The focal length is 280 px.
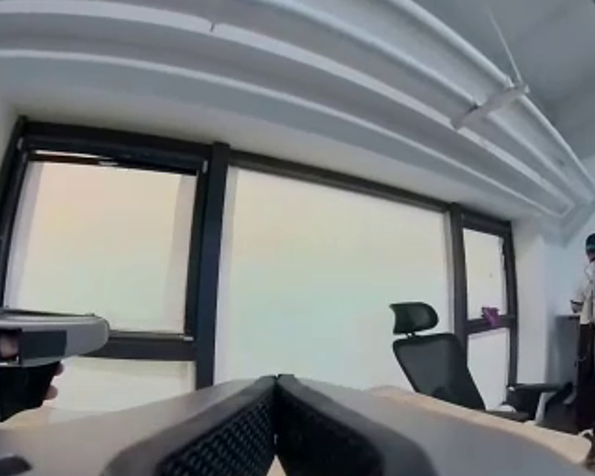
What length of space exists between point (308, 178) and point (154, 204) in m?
0.753

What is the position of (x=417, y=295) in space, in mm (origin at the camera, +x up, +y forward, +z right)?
(-355, 1661, 751)

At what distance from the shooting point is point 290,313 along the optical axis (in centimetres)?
126.9

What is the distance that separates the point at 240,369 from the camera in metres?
1.126

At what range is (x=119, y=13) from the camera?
0.687 meters

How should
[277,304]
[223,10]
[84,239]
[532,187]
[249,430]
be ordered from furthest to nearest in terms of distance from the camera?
1. [532,187]
2. [277,304]
3. [84,239]
4. [223,10]
5. [249,430]

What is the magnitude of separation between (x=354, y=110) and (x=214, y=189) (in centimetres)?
73.3

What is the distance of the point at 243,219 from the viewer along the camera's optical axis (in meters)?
1.259

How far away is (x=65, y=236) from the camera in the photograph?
2.962ft

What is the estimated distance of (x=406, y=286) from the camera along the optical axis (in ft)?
5.355

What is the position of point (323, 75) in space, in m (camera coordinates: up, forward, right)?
(0.677, 1.070, 0.113)

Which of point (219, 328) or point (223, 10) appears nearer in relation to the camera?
point (223, 10)

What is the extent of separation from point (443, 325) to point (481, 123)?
1.268m

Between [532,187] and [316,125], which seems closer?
[316,125]

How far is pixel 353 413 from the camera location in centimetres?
7.5

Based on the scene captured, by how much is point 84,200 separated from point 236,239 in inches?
26.19

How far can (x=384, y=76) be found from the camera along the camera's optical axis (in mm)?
1020

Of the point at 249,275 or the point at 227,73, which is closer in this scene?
the point at 227,73

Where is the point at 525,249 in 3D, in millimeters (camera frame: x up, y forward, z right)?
(-94, 2150, 2048)

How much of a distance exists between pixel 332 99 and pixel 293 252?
2.398 feet

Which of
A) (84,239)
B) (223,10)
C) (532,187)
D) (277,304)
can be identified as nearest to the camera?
(223,10)

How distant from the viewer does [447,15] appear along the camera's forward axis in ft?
5.361

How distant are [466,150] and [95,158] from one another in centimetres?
197.5
